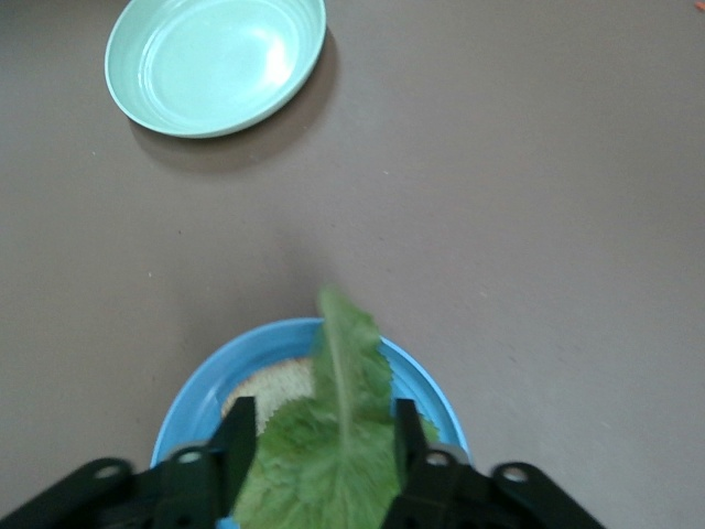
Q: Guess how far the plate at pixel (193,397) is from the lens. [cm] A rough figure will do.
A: 28 centimetres
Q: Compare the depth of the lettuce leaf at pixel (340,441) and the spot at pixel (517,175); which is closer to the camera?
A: the lettuce leaf at pixel (340,441)
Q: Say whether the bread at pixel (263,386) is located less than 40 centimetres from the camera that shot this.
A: yes
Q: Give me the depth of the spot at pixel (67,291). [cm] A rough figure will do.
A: 34 centimetres
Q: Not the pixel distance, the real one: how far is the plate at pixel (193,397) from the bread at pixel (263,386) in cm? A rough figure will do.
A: 5 centimetres
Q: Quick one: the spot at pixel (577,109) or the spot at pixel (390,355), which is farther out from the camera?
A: the spot at pixel (577,109)
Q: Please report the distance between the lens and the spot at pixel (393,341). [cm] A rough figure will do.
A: 29 centimetres
